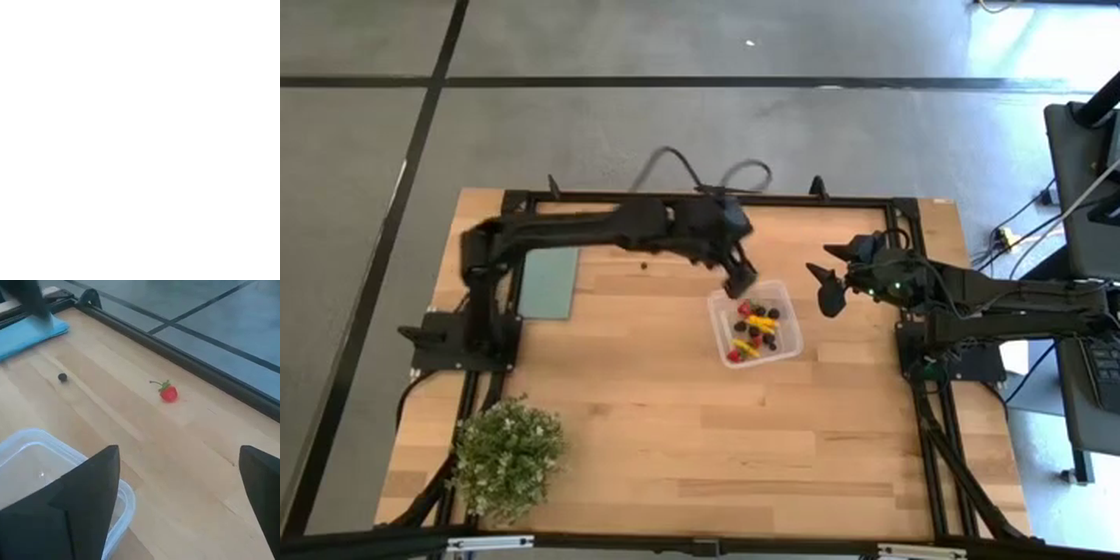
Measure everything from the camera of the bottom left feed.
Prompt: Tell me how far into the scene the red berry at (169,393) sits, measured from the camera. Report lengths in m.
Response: 0.408m

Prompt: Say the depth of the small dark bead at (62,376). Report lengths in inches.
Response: 18.8in

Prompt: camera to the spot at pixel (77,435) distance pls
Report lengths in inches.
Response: 15.1in

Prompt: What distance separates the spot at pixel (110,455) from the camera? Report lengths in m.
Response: 0.094m

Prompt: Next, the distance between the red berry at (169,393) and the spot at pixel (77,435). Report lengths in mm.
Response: 156mm

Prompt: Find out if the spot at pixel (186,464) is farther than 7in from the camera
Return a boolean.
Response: true

